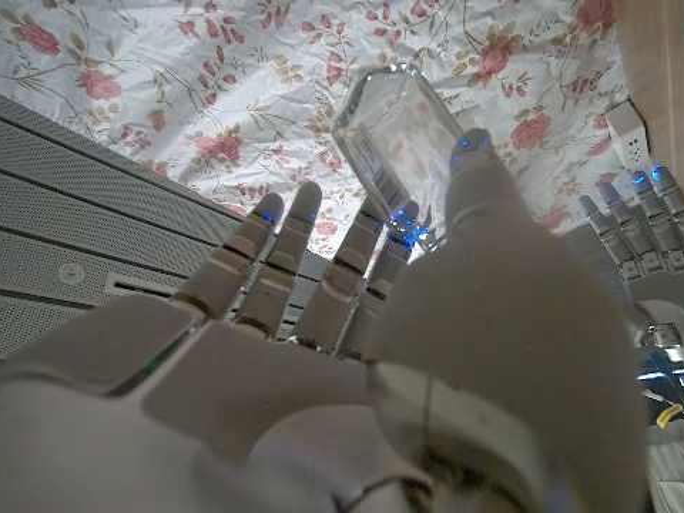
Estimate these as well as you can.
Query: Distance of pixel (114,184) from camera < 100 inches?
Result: Yes.
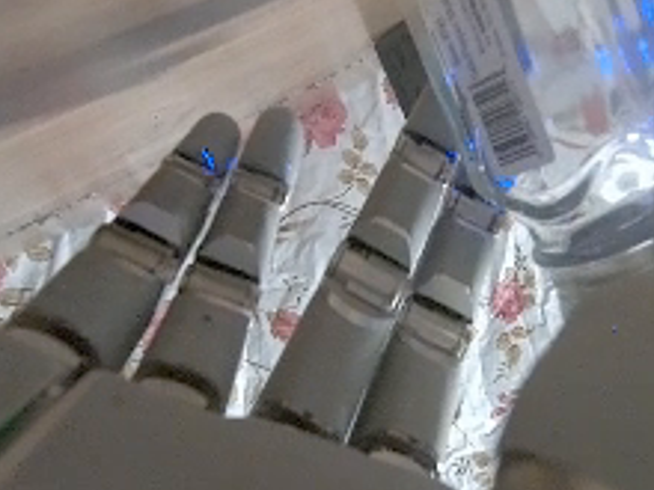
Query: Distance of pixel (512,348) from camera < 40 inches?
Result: Yes.
